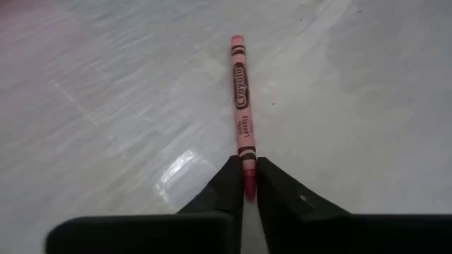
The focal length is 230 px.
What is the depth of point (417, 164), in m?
0.113
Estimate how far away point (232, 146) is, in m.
0.112
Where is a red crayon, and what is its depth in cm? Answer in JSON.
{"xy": [244, 116], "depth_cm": 11.1}
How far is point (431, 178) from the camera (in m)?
0.111
